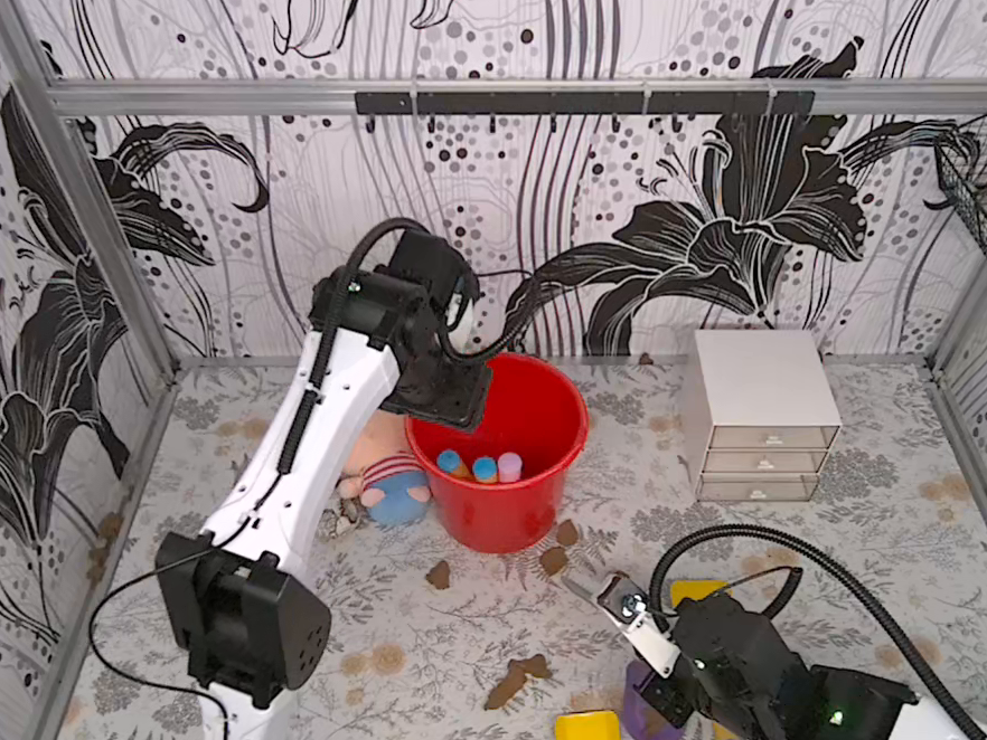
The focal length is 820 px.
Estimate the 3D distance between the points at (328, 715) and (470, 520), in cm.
27.4
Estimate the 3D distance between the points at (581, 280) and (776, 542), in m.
0.642
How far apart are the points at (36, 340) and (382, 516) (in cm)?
44.9
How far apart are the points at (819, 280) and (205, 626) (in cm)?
95.8
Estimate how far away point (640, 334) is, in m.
1.243
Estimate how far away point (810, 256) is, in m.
1.149
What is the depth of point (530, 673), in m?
0.918
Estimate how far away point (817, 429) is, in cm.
101.8
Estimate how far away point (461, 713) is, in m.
0.898
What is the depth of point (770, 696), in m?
0.586
